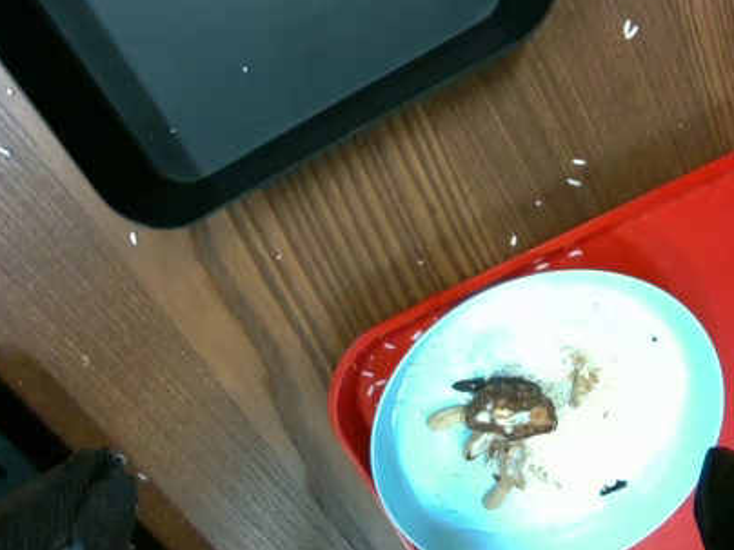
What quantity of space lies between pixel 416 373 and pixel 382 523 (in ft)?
0.34

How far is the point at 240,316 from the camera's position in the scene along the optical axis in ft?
0.94

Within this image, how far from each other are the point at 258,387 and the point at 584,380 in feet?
0.54

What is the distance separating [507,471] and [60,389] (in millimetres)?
228

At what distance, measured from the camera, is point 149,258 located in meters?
0.28

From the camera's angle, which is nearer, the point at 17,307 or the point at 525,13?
the point at 525,13

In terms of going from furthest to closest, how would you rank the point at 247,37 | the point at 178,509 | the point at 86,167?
the point at 178,509
the point at 247,37
the point at 86,167

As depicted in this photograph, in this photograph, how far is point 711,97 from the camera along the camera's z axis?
261mm

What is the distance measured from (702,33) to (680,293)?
126 millimetres

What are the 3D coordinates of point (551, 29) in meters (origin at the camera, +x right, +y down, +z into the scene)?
(0.080, -0.107, 0.249)

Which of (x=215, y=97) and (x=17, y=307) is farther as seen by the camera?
(x=17, y=307)

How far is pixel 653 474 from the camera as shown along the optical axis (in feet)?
1.05

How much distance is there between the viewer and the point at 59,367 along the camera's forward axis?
292mm

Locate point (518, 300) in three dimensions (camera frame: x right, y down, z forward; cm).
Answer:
(7.4, 1.2, 28.2)

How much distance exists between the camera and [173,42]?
9.62 inches

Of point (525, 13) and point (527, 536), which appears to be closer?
point (525, 13)

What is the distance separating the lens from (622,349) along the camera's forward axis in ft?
0.96

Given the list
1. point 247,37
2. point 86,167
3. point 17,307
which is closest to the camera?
point 86,167

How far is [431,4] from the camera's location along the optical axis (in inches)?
9.56

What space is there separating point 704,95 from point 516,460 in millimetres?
203

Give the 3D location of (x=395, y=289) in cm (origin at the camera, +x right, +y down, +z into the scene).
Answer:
(1.4, 0.7, 28.6)

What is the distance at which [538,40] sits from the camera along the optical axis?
250mm

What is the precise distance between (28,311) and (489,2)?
0.25 m
